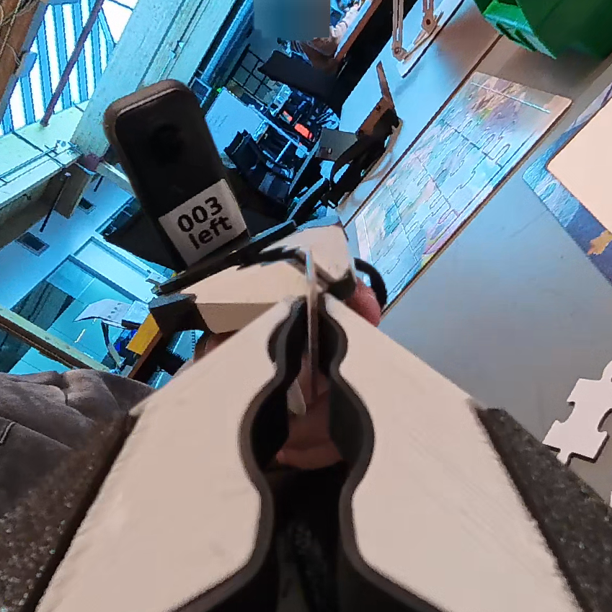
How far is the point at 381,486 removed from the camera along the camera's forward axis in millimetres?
79

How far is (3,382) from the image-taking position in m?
0.44

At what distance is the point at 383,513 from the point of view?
7.5 cm

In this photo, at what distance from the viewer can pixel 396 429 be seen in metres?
0.09
